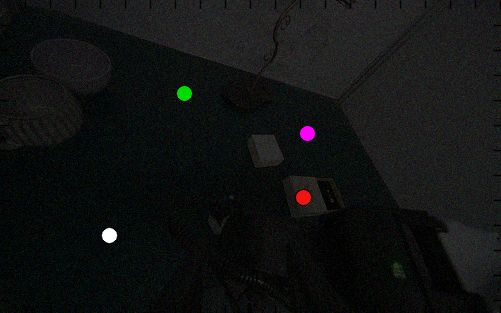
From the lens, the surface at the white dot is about 0.276 metres away.
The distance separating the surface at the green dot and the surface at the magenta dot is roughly 0.429 metres.
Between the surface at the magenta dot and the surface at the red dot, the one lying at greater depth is the surface at the magenta dot.
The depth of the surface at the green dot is 0.492 metres.
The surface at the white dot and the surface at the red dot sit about 0.389 metres from each other.
